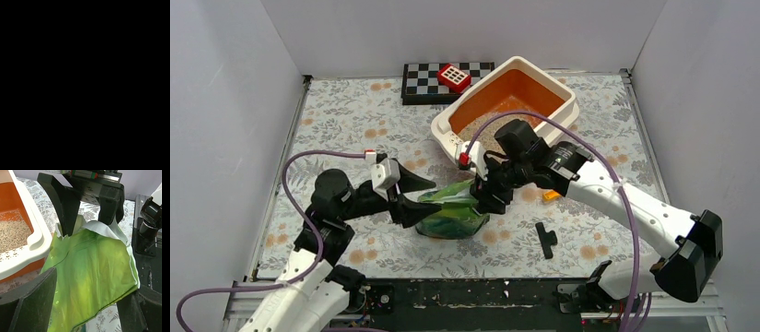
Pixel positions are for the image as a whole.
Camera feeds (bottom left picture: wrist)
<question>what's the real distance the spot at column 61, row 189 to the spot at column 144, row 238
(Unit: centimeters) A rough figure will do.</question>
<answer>43 centimeters.</answer>
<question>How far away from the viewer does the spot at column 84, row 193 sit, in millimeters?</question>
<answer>203 millimeters.</answer>
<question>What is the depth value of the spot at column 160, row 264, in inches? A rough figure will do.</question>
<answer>19 inches.</answer>
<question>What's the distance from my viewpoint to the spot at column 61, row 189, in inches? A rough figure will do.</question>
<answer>8 inches.</answer>
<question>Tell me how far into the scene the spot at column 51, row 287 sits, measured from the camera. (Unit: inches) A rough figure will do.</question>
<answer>5 inches.</answer>
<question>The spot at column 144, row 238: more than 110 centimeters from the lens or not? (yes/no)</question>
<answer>No.</answer>
